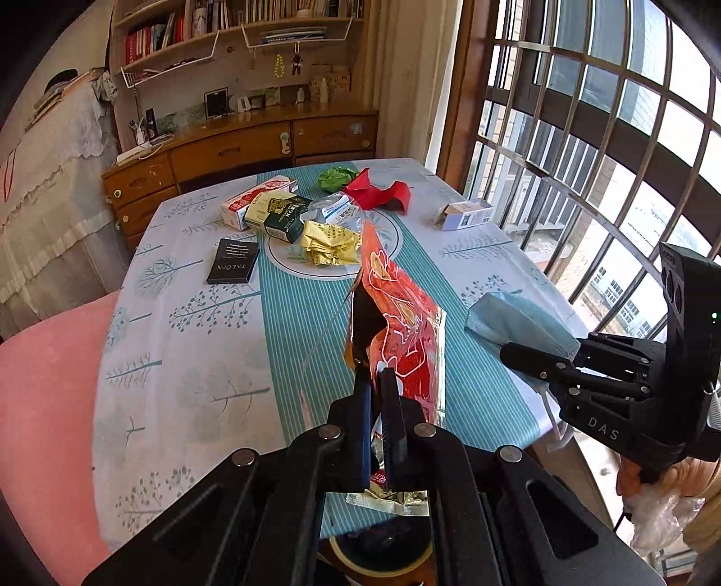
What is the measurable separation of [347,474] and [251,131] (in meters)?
1.121

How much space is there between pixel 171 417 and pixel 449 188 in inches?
25.11

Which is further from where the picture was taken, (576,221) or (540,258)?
(540,258)

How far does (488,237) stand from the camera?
1.455 feet

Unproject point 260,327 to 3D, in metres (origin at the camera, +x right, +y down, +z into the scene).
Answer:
(-0.124, 0.020, 0.290)

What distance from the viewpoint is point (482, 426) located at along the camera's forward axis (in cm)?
23.4

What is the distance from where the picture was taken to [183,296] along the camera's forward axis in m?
0.310

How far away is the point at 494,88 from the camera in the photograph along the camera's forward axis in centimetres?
63.9

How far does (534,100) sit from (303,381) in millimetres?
906

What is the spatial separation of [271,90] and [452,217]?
4.400 feet

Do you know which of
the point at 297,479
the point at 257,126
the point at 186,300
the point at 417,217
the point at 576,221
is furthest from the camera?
the point at 257,126

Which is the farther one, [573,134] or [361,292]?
[573,134]

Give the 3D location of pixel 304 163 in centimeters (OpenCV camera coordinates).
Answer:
(-27.6, -59.2, 99.1)

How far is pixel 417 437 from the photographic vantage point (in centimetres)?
7.4

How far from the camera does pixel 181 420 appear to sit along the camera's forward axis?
0.686 feet

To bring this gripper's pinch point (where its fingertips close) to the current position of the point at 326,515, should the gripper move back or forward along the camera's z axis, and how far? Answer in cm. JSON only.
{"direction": "forward", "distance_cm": 4.5}

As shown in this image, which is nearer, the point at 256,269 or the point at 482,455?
the point at 482,455

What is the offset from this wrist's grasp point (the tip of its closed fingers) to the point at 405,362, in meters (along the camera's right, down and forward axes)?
(0.016, -0.009, 0.002)

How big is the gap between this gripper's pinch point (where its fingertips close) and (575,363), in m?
0.153

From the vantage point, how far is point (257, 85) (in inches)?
38.71

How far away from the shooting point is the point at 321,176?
48.3 centimetres

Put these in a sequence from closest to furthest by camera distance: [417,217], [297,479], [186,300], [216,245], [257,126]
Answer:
[297,479], [186,300], [216,245], [417,217], [257,126]

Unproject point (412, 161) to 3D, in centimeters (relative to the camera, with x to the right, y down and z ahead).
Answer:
(10.7, -39.5, 66.0)

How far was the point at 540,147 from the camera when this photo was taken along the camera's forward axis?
0.592 meters

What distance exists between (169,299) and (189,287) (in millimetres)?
35

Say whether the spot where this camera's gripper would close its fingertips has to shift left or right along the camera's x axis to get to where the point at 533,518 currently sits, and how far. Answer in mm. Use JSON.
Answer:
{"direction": "right", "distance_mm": 35}

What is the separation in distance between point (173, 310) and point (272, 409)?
0.661 ft
